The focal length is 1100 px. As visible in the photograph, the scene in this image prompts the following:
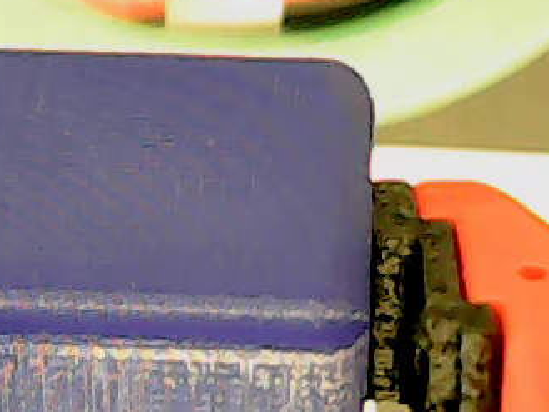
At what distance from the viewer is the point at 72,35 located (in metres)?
0.100

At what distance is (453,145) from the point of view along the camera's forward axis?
0.103 metres

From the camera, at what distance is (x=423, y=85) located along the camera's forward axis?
0.100m

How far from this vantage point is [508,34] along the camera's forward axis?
3.79 inches

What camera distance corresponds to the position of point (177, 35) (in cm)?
9.9

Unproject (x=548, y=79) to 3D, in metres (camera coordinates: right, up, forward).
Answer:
(0.025, 0.012, 0.099)

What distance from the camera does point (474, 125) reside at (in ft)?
0.335

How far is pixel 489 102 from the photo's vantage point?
0.101 m

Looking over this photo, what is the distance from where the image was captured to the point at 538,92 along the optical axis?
0.100 m

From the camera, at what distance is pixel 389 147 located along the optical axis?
104 millimetres
